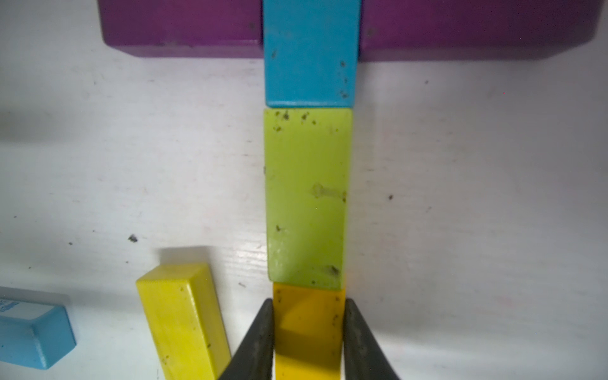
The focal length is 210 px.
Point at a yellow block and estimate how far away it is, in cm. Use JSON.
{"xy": [176, 289], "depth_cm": 9.5}
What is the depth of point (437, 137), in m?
0.078
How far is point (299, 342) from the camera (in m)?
0.087
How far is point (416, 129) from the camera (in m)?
0.079
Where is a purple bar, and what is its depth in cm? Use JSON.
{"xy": [148, 28], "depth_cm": 7.3}
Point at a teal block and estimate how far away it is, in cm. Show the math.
Pixel: (311, 29)
Edge pixels: (264, 53), (357, 53)
Size in pixels = 357 - 264 = 93 px
True size ~ 2.9 cm
Distance from the camera = focal length * true size / size in pixels = 210 * 2.9 / 93 = 6.5 cm
